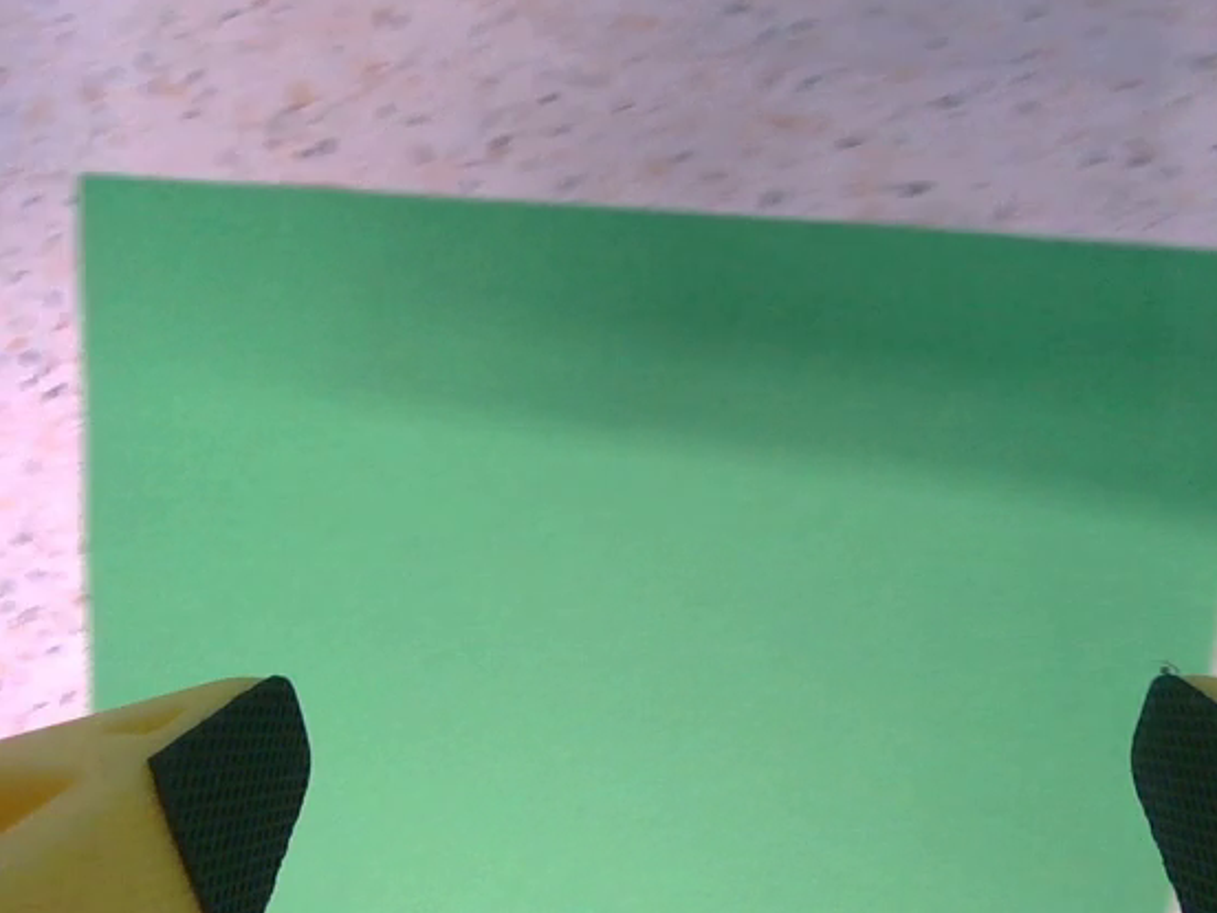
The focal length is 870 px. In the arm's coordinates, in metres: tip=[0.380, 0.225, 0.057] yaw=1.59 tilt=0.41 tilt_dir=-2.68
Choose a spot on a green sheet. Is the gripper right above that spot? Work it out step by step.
Green sheet: at (698, 568)
Going straight down, the gripper lands at: (768, 590)
Error right in the picture ~ -0.011 m
Error up in the picture ~ 0.003 m
Picture right, in the arm's axes = (cos(yaw), sin(yaw)) = (cos(1.59), sin(1.59)) = (-0.019, 1.000)
Picture up, in the arm's axes = (-sin(yaw), cos(yaw)) = (-1.000, -0.019)
Move = error right * picture right + error up * picture up = -0.011 * (-0.019, 1.000) + 0.003 * (-1.000, -0.019) = (-0.003, -0.011) m
New position = tip + move = (0.380, 0.225) + (-0.003, -0.011) = (0.377, 0.214) m
Distance to move = sqrt((-0.003)**2 + (-0.011)**2) = 0.011 m
Lined up (within 0.02 m)? 0.011 < 0.02, so yes
